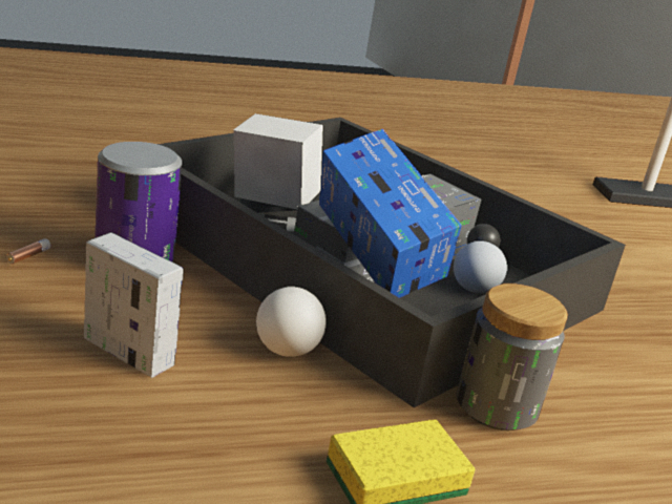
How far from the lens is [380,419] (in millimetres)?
643

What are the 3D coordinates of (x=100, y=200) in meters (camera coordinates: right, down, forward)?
(-0.210, -0.046, 0.749)

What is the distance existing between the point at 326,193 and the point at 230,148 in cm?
22.9

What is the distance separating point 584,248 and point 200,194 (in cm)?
38.6

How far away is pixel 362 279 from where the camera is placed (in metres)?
0.680

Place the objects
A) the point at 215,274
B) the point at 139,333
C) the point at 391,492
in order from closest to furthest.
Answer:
the point at 391,492
the point at 139,333
the point at 215,274

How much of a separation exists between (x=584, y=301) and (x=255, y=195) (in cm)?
34.4

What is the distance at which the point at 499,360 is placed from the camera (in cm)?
62.6

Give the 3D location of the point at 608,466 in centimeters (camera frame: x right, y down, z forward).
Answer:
(20.3, 16.0, 63.5)

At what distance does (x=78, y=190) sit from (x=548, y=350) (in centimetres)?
55.6

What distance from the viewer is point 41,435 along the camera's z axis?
567 millimetres

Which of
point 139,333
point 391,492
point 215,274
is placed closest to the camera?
point 391,492

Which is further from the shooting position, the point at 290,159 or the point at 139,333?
the point at 290,159

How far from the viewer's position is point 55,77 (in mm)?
1289

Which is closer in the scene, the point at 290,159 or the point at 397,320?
the point at 397,320

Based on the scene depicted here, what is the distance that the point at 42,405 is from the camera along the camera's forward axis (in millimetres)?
594

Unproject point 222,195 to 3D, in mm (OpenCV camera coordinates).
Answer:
(-106, -53, 788)

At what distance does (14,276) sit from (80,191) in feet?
0.668

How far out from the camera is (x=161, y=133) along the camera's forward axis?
113.5 centimetres

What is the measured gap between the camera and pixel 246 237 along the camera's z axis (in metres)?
0.769

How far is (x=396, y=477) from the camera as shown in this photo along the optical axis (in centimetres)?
55.0

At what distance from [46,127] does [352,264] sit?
1.723 feet

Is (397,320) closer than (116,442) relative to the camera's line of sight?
No
